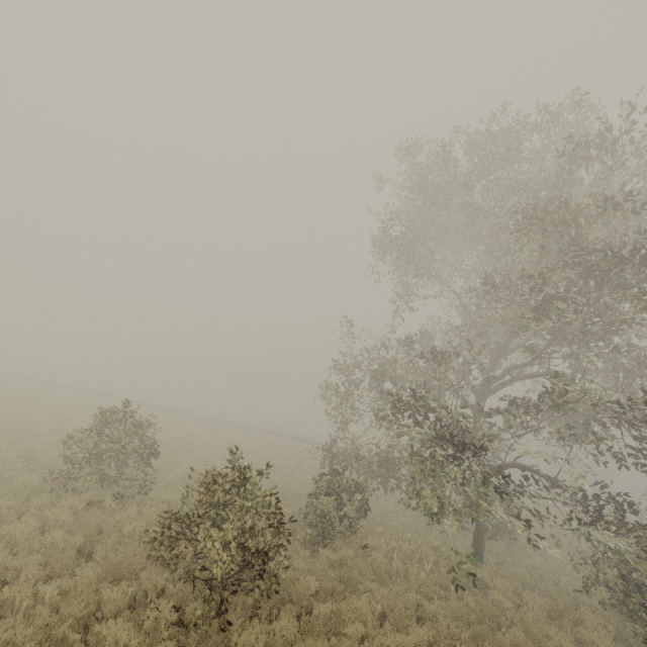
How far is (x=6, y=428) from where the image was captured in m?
16.1

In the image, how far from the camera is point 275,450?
2762 cm

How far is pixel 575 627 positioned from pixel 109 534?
1385 centimetres

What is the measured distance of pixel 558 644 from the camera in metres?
8.06

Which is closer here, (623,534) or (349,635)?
(349,635)

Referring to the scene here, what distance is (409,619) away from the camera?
7.96 meters

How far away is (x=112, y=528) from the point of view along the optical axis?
885 centimetres

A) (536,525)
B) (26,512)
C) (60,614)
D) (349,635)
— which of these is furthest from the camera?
(536,525)

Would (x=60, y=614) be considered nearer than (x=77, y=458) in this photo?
Yes

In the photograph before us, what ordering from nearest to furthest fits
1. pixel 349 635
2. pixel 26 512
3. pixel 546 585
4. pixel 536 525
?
pixel 349 635 < pixel 26 512 < pixel 546 585 < pixel 536 525

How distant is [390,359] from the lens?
15.5m

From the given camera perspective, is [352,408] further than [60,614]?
Yes

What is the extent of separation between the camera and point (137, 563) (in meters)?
7.74

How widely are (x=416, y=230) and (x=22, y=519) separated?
54.0 feet

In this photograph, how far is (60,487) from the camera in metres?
10.3

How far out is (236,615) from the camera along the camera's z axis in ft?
20.5

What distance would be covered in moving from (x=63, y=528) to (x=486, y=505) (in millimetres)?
10393

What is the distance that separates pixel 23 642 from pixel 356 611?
6.31m

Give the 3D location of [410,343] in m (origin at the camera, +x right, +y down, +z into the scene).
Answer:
(3.69, 0.83, 13.64)

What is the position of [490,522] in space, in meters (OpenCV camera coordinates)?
(8.16, 9.69, 15.77)

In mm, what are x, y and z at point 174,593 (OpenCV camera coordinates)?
(-3216, 5832, 6977)
